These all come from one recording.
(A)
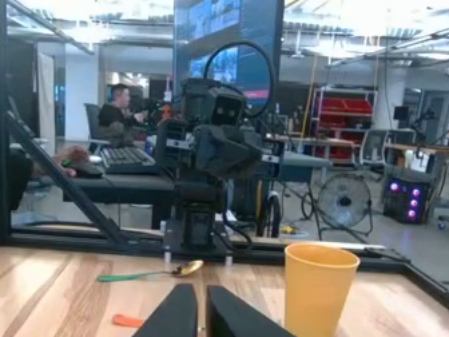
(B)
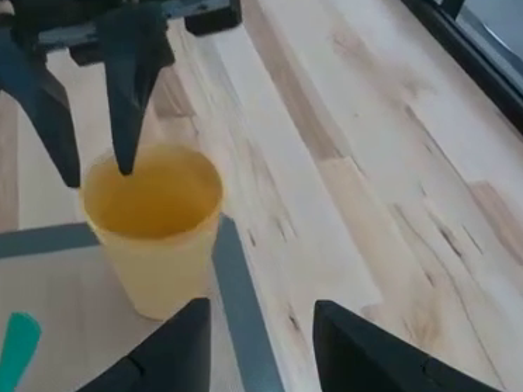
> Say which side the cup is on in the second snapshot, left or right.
left
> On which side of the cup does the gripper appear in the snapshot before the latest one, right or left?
left
